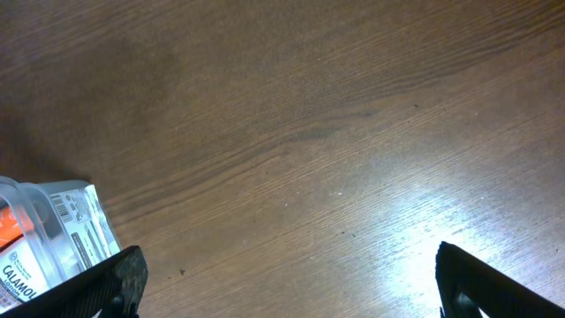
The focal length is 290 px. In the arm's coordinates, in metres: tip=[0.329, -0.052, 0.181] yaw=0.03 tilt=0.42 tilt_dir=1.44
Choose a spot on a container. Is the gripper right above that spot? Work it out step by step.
Container: at (67, 242)
Where the gripper would land: (267, 189)
Error right in the picture ≈ -0.146 m
Error up in the picture ≈ -0.029 m
Picture right, in the arm's axes = (cos(yaw), sin(yaw)) = (cos(0.03), sin(0.03)) = (1.000, 0.030)
Picture up, in the arm's axes = (-sin(yaw), cos(yaw)) = (-0.030, 1.000)
Move = error right × picture right + error up × picture up = -0.146 × (1.000, 0.030) + (-0.029) × (-0.030, 1.000) = (-0.145, -0.033) m
New position = tip + move = (0.329, -0.052) + (-0.145, -0.033) = (0.184, -0.085) m
Length of the move = √((-0.145)² + (-0.033)²) = 0.149 m
Lined up (within 0.02 m)? 0.149 ≥ 0.02, so no
